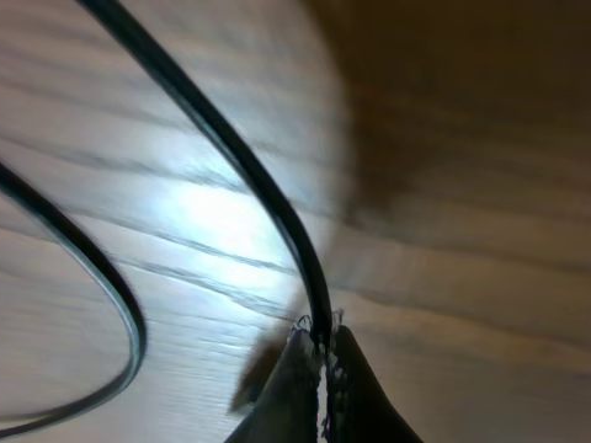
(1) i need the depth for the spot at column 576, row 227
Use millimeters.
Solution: About 113mm
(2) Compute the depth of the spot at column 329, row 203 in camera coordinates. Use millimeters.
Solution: About 115mm
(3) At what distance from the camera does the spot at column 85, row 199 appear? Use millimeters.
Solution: About 120mm
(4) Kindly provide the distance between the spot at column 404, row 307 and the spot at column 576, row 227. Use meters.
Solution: About 0.058m
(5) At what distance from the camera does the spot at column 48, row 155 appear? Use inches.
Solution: About 4.4in
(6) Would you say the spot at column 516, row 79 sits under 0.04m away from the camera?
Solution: No
